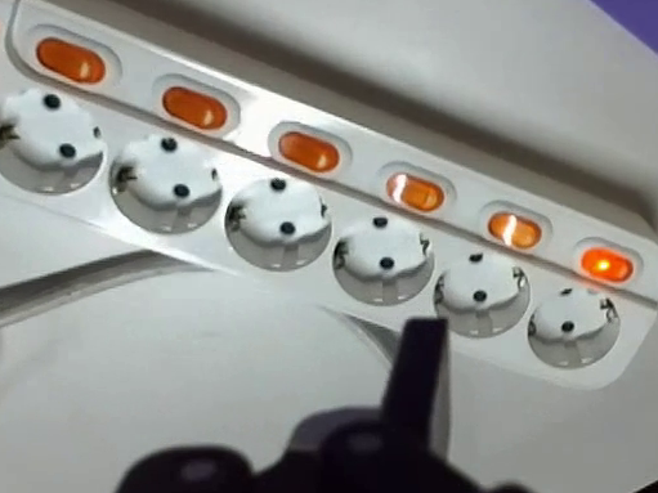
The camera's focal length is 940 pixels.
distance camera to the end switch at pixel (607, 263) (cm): 36.9
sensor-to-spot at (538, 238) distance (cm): 36.5
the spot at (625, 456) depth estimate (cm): 46.0
